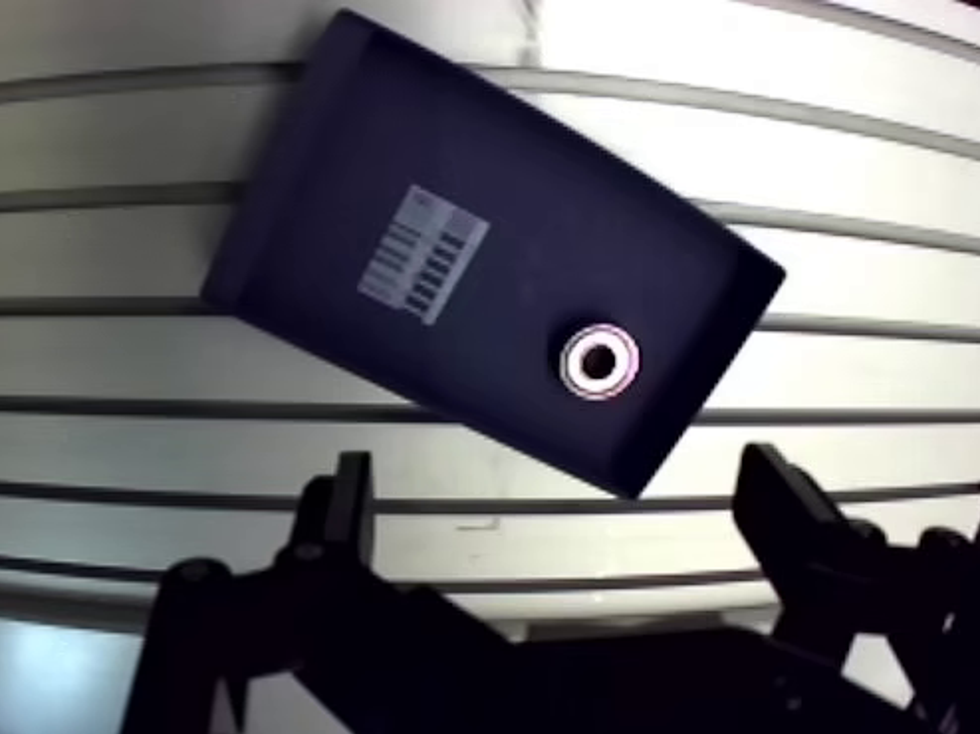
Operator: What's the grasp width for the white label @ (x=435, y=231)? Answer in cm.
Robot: 3.6 cm
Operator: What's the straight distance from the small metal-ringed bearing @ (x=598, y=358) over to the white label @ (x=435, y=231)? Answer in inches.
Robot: 3.6 in
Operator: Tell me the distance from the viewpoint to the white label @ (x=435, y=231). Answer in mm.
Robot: 307 mm
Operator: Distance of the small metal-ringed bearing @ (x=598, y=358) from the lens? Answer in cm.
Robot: 32.8 cm
